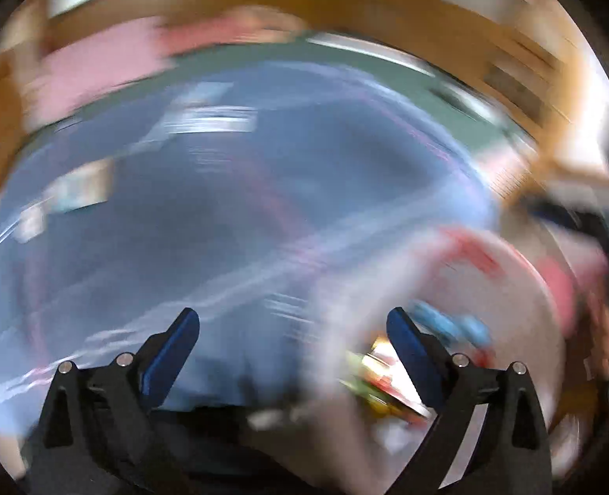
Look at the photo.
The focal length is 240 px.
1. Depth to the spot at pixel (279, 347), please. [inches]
7.6 inches
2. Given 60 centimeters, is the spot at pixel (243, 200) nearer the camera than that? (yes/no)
yes
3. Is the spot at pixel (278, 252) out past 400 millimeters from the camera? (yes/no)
no
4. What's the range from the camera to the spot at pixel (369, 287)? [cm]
18.4 centimeters
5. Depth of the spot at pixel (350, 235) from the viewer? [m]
0.253 meters
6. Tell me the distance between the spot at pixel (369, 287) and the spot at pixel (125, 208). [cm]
29.7 centimeters
